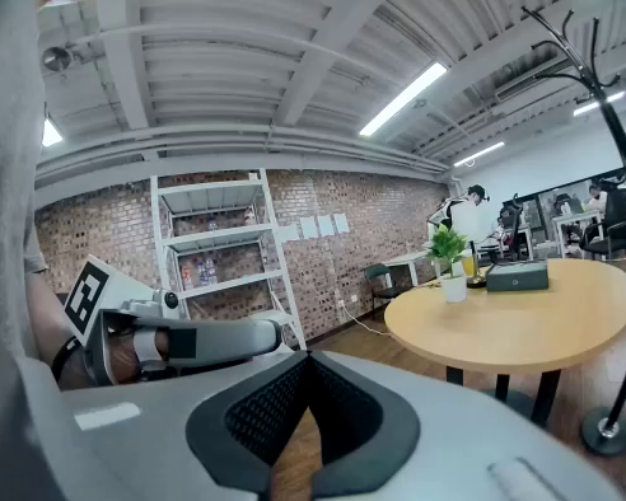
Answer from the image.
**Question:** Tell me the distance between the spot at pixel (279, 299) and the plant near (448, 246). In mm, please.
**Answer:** I'd say 2094 millimetres.

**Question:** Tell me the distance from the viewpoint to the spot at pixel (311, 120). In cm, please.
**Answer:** Looks like 257.8 centimetres.

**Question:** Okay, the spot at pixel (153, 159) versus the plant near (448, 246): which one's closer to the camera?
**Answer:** The plant near (448, 246) is closer.

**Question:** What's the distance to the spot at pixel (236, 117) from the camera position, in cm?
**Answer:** 220.7 centimetres, roughly.

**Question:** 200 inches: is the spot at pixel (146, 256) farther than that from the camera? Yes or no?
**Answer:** no

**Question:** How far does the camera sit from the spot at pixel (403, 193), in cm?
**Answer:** It's roughly 394.8 centimetres from the lens.

